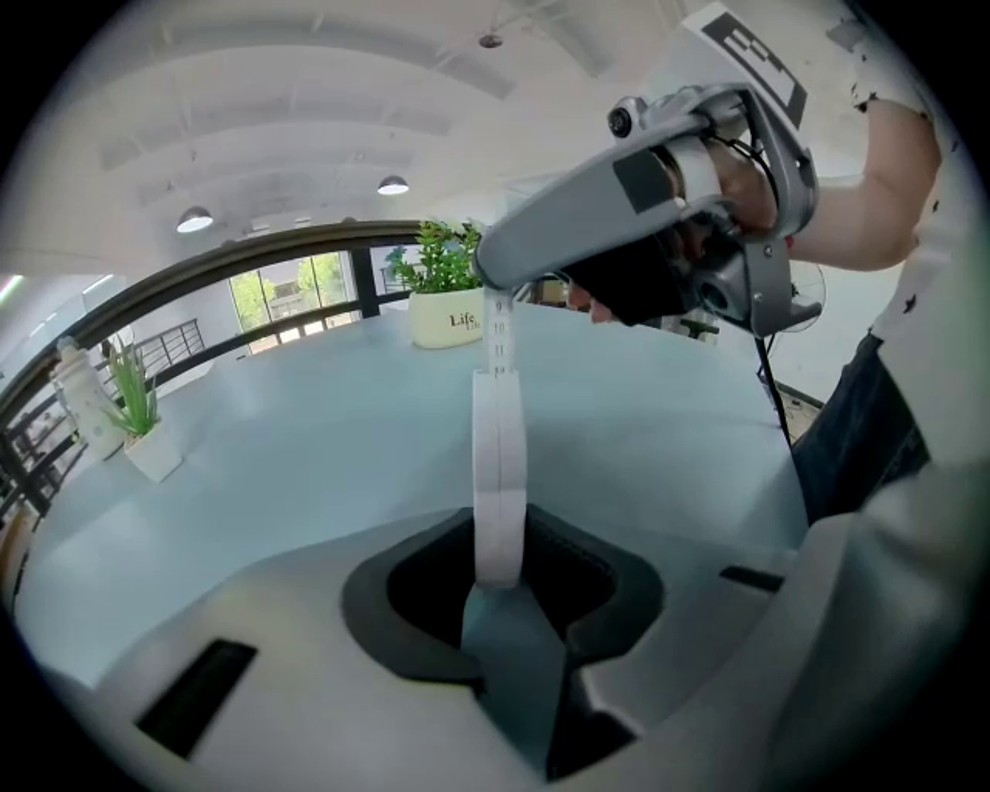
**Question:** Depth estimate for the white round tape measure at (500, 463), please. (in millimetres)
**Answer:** 75 mm

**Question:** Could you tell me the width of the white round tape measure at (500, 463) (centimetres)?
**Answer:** 1.8 cm

